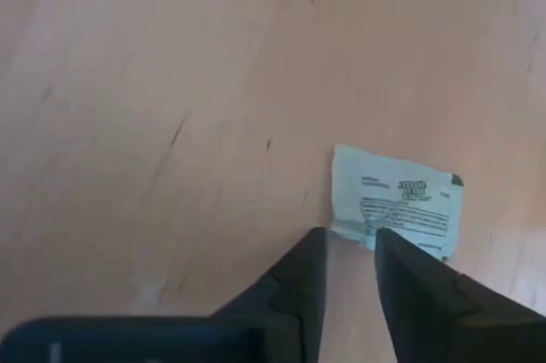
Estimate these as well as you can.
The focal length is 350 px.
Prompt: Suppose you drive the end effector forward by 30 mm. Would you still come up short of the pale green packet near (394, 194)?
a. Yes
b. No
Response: b

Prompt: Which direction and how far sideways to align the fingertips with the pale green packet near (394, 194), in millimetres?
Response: right: 17 mm

